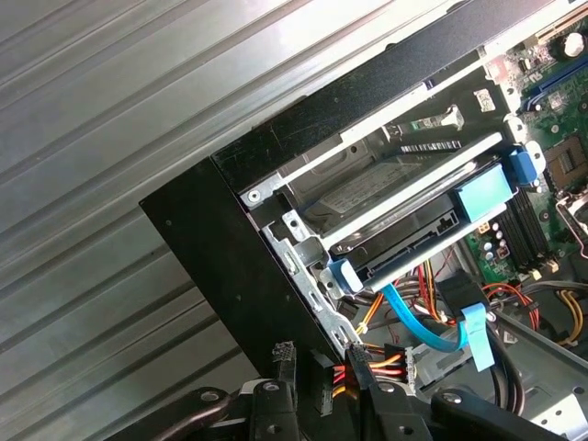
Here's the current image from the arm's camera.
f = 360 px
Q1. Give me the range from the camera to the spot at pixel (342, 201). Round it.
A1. About 10 inches

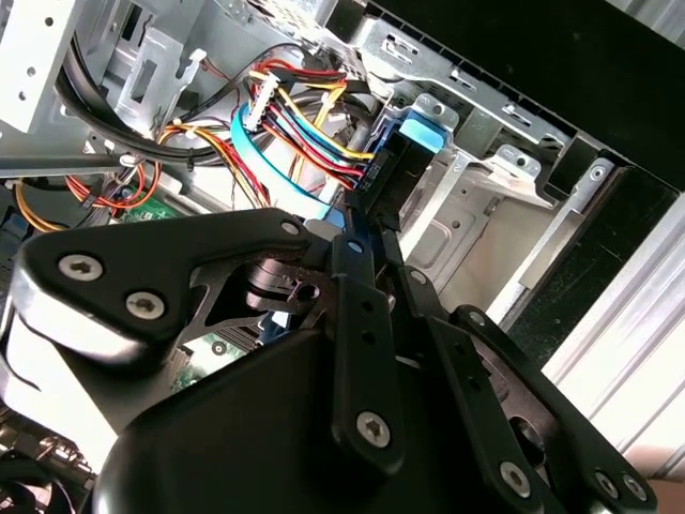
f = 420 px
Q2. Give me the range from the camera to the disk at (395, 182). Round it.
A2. About 7 inches

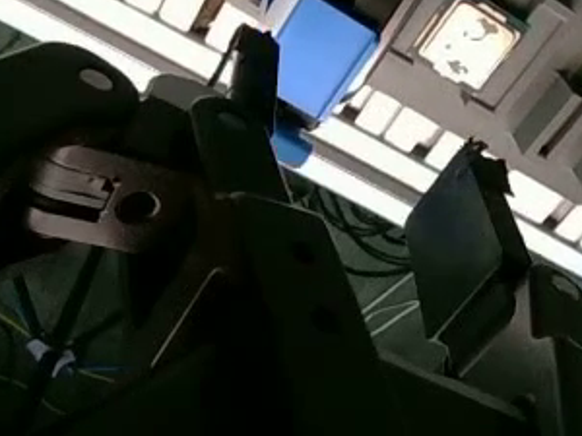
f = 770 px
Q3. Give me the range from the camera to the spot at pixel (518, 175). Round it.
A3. About 15 inches

